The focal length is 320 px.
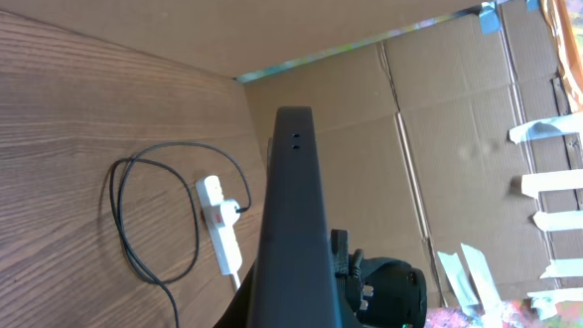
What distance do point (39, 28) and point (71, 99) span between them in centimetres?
9.3

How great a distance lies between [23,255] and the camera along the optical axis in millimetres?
335

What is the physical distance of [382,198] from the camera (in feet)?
3.16

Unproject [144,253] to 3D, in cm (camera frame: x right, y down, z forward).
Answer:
(-22.2, 13.6, 49.0)

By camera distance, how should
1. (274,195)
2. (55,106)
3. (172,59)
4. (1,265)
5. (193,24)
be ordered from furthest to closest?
(172,59) → (193,24) → (55,106) → (1,265) → (274,195)

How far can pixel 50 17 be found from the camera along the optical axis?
408mm

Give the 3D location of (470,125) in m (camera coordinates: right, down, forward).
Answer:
(0.495, -0.106, 0.879)

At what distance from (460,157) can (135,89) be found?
82.5cm

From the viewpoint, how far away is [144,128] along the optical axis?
1.818 feet

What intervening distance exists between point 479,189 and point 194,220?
0.77 m

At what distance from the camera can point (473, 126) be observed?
2.881 feet

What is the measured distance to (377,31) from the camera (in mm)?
826

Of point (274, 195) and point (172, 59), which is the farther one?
point (172, 59)

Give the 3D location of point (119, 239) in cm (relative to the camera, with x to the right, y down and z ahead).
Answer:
(-24.0, 10.5, 45.3)

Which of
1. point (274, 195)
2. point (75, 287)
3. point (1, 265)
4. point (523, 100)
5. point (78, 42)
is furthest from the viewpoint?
point (523, 100)

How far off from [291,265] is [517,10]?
1.04m

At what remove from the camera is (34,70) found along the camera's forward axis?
0.39 meters

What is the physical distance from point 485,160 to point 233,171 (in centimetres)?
68.8

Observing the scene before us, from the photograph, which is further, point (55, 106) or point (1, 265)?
point (55, 106)

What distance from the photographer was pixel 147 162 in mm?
541

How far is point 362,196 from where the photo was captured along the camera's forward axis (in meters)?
0.98

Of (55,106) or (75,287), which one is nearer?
(75,287)

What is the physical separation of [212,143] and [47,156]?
1.299 ft
